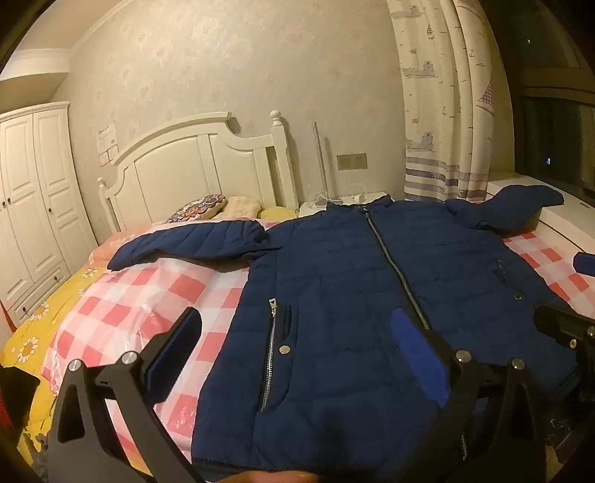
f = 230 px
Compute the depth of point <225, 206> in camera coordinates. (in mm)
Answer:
1180 millimetres
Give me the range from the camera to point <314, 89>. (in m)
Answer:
1.074 metres
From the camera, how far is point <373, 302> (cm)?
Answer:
30.4 centimetres
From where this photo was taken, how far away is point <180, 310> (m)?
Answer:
0.346 metres
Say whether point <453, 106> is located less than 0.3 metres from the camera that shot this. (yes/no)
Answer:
no
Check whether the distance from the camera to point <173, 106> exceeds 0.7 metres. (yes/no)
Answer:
yes
